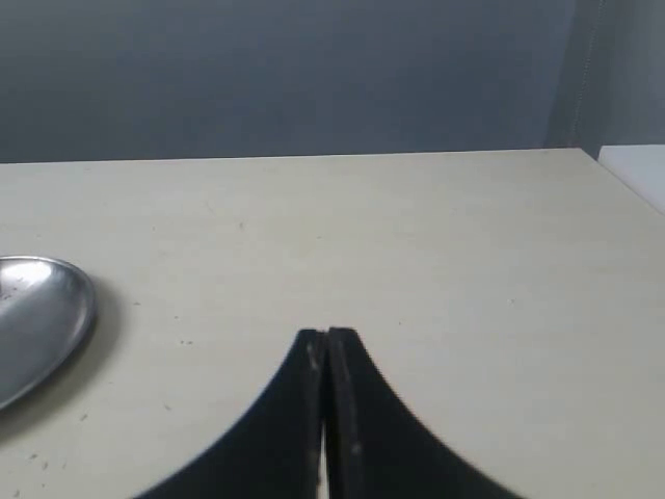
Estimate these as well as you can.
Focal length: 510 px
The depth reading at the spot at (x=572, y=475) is 12 inches.
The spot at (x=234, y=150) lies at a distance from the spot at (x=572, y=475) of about 28 inches.
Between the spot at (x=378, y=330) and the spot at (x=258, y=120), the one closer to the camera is the spot at (x=378, y=330).
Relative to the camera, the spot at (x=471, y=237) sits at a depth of 20 inches.
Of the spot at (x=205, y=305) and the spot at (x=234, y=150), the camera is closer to the spot at (x=205, y=305).
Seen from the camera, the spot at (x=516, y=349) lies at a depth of 15 inches.
